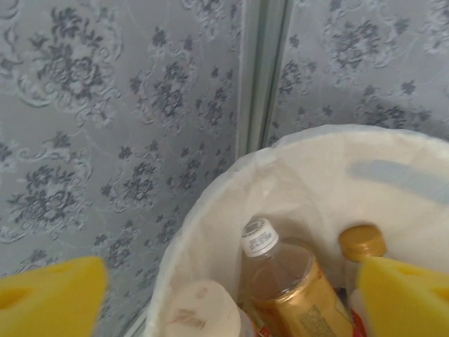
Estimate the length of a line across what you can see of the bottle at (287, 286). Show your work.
Real size ≈ 6.0 cm
Endpoints: (254, 306), (319, 268)
Size in pixels = √((319 − 254)² + (306 − 268)²) = 75 px
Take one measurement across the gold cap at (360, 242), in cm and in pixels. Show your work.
Real size ≈ 3.8 cm
Endpoints: (341, 247), (382, 237)
Size in pixels = √((382 − 341)² + (247 − 237)²) = 42 px
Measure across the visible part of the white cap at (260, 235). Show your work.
Real size ≈ 2.8 cm
Endpoints: (243, 247), (272, 228)
Size in pixels = √((272 − 243)² + (247 − 228)²) = 35 px
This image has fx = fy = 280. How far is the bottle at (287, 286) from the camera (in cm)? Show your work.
Depth = focal length × real size ÷ size in pixels = 280 × 6.0 ÷ 75 = 22.4 cm
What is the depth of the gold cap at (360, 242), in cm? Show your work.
Depth = focal length × real size ÷ size in pixels = 280 × 3.8 ÷ 42 = 25.3 cm
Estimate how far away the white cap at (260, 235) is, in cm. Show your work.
Depth = focal length × real size ÷ size in pixels = 280 × 2.8 ÷ 35 = 22.4 cm
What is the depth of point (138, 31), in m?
0.166
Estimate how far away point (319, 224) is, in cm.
25.9
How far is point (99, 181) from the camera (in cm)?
20.4
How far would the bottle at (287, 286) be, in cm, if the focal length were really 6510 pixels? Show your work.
Depth = focal length × real size ÷ size in pixels = 6510 × 6.0 ÷ 75 = 520.8 cm
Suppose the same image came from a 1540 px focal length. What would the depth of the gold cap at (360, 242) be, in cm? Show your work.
Depth = focal length × real size ÷ size in pixels = 1540 × 3.8 ÷ 42 = 139.3 cm
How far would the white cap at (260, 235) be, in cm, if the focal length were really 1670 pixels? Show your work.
Depth = focal length × real size ÷ size in pixels = 1670 × 2.8 ÷ 35 = 133.6 cm
